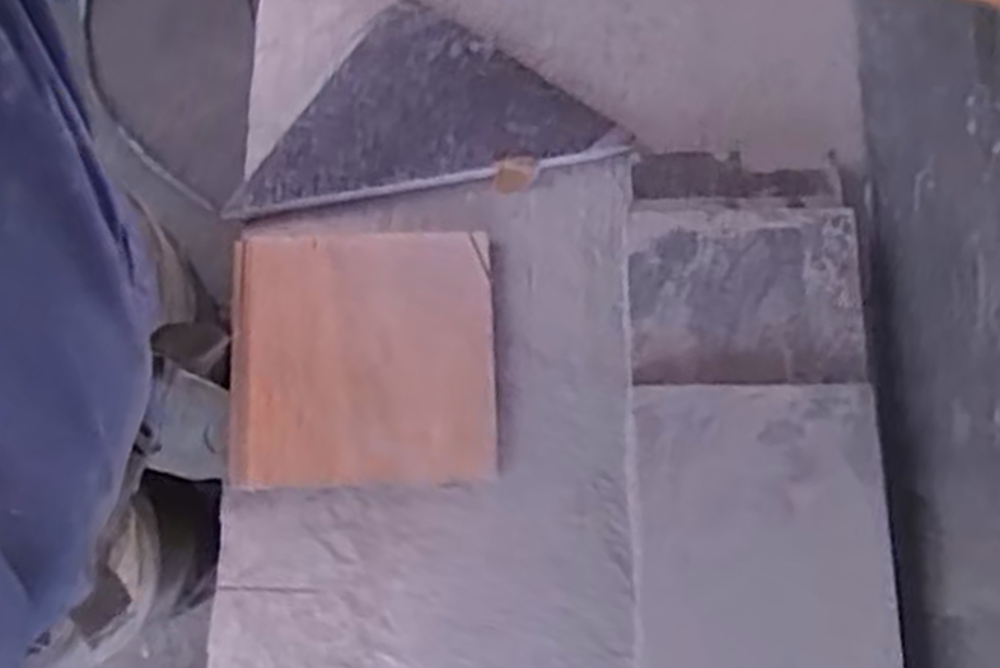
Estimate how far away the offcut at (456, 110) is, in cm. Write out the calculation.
Edge pixels: (230, 210), (632, 139)
Actual size ≈ 29.0 cm
Size in pixels = √((632 - 230)² + (210 - 139)²) = 408 px
Focal length ≈ 1030 px
Distance from the camera = focal length × actual size / size in pixels = 1030 × 29.0 / 408 = 73.2 cm
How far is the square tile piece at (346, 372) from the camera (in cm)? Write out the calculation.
Edge pixels: (232, 355), (496, 355)
Actual size ≈ 17.9 cm
Size in pixels = 496 - 232 = 264 px
Distance from the camera = focal length × actual size / size in pixels = 1030 × 17.9 / 264 = 69.8 cm
